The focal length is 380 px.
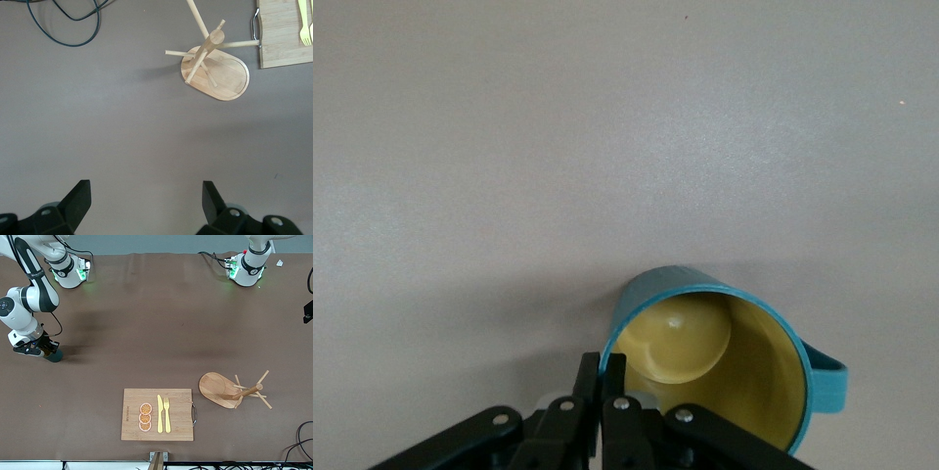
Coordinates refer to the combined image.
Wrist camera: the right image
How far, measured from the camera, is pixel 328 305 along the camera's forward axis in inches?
9.28

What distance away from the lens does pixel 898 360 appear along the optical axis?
226 millimetres

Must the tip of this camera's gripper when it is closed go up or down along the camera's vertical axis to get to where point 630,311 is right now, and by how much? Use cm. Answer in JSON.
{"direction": "up", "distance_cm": 3.0}

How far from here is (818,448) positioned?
0.752 feet

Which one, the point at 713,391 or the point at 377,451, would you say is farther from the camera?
the point at 377,451

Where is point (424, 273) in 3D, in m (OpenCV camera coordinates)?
(-0.127, 0.023, 0.233)

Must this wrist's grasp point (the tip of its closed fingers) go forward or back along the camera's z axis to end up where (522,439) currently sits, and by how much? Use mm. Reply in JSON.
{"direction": "back", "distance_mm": 55}

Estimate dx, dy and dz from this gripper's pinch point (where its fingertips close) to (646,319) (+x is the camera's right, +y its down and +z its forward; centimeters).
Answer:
(2.2, -1.1, 5.9)

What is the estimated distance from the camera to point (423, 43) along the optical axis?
229 mm

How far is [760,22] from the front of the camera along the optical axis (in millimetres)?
223

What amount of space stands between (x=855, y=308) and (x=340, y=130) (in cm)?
33.4

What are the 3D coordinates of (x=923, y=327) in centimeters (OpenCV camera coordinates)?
(17.8, 5.5, 22.5)

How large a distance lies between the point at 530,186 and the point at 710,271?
120 mm

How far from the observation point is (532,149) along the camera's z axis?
229 mm

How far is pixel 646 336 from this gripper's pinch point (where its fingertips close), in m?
0.06

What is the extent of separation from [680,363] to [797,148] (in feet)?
0.48

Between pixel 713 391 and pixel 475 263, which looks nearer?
pixel 713 391

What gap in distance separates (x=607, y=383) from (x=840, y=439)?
7.13 inches

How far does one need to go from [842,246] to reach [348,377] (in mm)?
316

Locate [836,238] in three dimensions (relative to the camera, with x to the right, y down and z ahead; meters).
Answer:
(0.124, 0.001, 0.225)

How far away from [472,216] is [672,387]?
6.22 inches

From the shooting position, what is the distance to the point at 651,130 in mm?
227

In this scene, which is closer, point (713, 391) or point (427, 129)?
point (713, 391)

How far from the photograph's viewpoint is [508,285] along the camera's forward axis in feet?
0.76

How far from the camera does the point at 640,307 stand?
0.15 m
